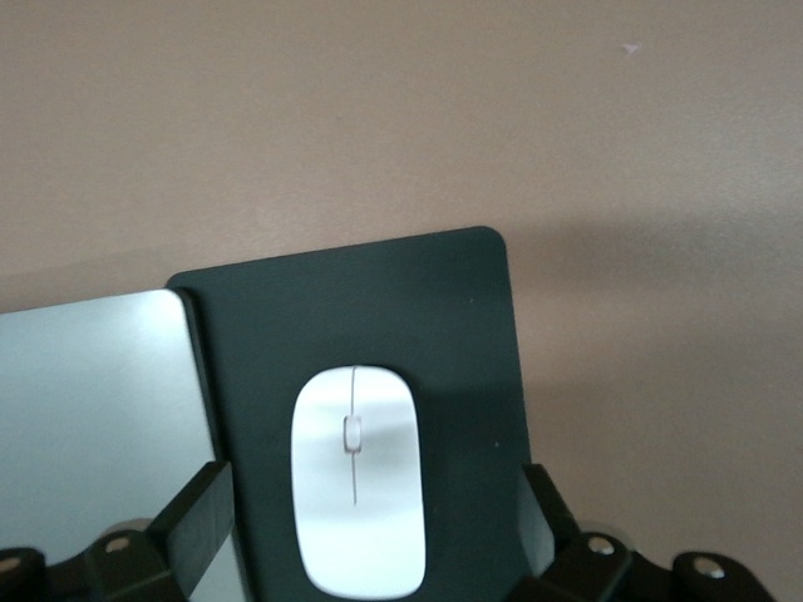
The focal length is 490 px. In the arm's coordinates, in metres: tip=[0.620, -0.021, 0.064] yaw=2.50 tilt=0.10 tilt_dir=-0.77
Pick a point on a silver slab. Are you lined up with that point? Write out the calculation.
Silver slab: at (88, 401)
Where the gripper would land: (393, 437)
Gap right in the picture ≈ -0.147 m
Gap up in the picture ≈ 0.015 m
Picture right, in the arm's axes = (cos(yaw), sin(yaw)) = (cos(2.50), sin(2.50)) = (-0.801, 0.598)
Picture up, in the arm's axes = (-sin(yaw), cos(yaw)) = (-0.598, -0.801)
Move = gap right × picture right + gap up × picture up = -0.147 × (-0.801, 0.598) + 0.015 × (-0.598, -0.801) = (0.109, -0.100) m
Target = tip + move = (0.620, -0.021) + (0.109, -0.100) = (0.729, -0.121) m
Distance to move = √(0.109² + (-0.100)²) = 0.148 m
Lined up (within 0.02 m)? 0.148 ≥ 0.02, so no
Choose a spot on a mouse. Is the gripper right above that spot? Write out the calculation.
Mouse: at (358, 479)
Where the gripper would land: (393, 437)
Gap right in the picture ≈ -0.016 m
Gap up in the picture ≈ -0.018 m
Picture right, in the arm's axes = (cos(yaw), sin(yaw)) = (cos(2.50), sin(2.50)) = (-0.801, 0.598)
Picture up, in the arm's axes = (-sin(yaw), cos(yaw)) = (-0.598, -0.801)
Move = gap right × picture right + gap up × picture up = -0.016 × (-0.801, 0.598) + (-0.018) × (-0.598, -0.801) = (0.024, 0.005) m
Target = tip + move = (0.620, -0.021) + (0.024, 0.005) = (0.644, -0.016) m
Distance to move = √(0.024² + 0.005²) = 0.025 m
Lined up (within 0.02 m)? 0.025 ≥ 0.02, so no
